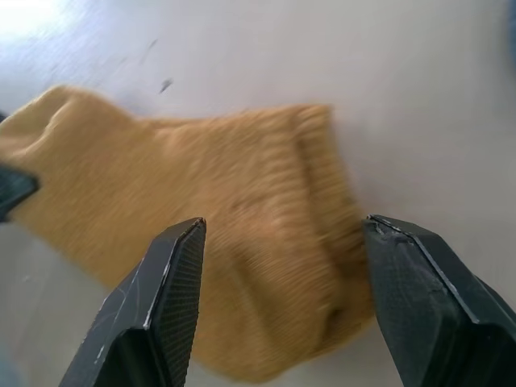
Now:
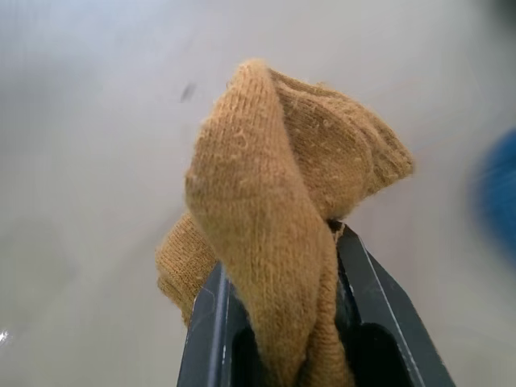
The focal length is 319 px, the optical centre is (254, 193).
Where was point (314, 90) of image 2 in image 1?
moved
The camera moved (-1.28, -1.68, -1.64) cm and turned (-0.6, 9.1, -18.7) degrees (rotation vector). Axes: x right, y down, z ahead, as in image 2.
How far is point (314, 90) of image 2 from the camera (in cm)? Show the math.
Match in image 1: it moved, so can't triangulate
Depth ~ 9.0 cm
